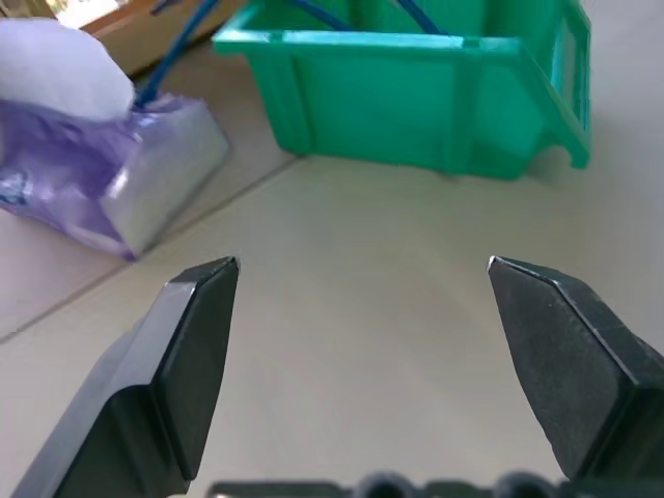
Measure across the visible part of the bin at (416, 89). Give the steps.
True size ≈ 17.8 cm
Opposite edges: (259, 89), (588, 89)
Apparent size = 588 - 259 = 329 px
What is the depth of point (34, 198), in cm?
24.0
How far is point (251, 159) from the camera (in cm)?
27.5
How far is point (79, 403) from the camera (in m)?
0.06
